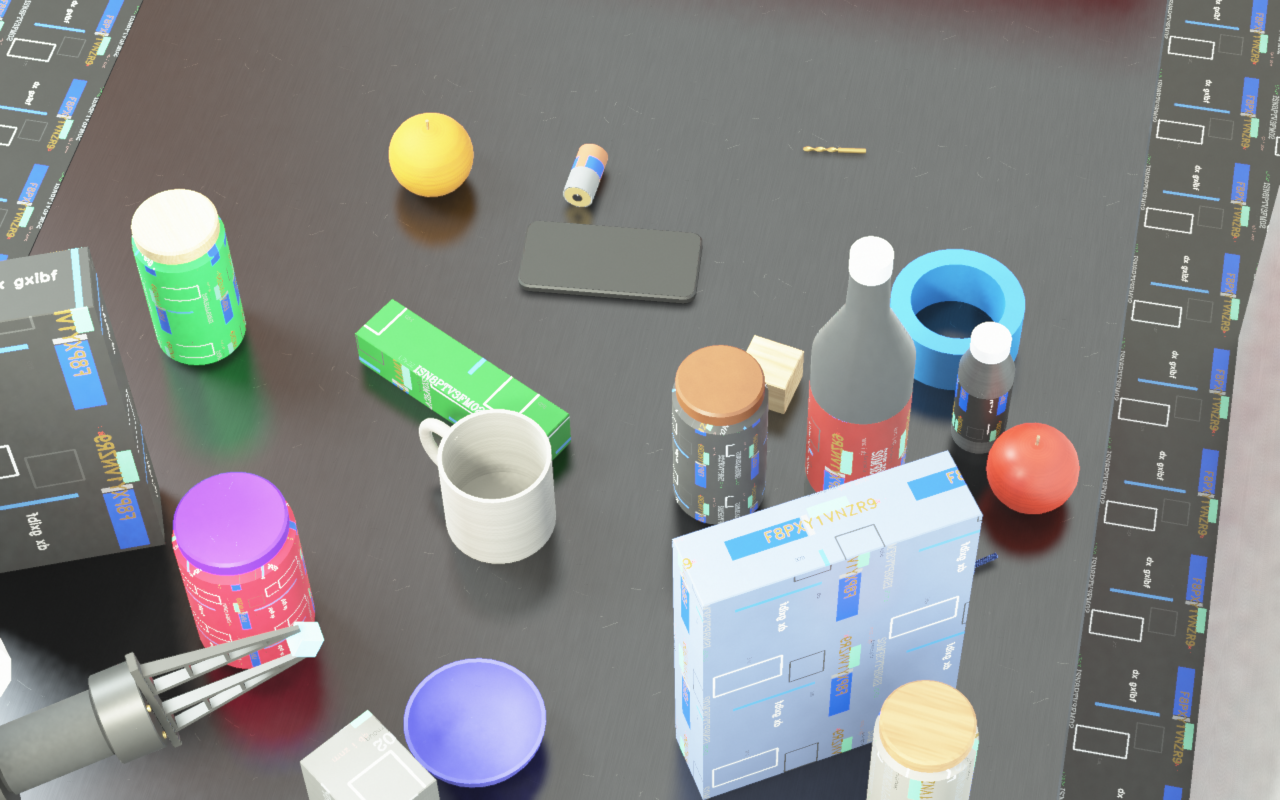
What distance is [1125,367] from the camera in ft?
10.798

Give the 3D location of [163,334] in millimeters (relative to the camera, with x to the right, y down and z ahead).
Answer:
(-384, -53, 2153)

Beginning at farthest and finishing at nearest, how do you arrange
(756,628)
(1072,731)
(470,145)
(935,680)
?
(1072,731) → (470,145) → (935,680) → (756,628)

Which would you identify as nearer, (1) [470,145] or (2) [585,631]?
(2) [585,631]

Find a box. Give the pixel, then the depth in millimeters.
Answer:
[450, 373], 2120 millimeters

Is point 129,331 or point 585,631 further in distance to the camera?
point 129,331

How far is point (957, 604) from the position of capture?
1843 mm

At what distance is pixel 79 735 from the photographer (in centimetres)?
179.1

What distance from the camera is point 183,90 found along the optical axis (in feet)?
7.734

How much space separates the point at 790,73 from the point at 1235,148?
131.3 cm

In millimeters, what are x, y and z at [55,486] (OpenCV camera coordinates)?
(-435, 64, 1988)

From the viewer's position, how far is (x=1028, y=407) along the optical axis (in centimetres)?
213.8

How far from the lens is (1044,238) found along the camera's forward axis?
7.350 feet

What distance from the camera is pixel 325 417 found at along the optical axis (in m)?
2.145

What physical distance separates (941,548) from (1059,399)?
406mm

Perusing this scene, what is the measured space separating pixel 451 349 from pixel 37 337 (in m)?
0.392

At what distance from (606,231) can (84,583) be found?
524mm

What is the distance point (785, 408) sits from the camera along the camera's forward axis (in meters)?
2.136
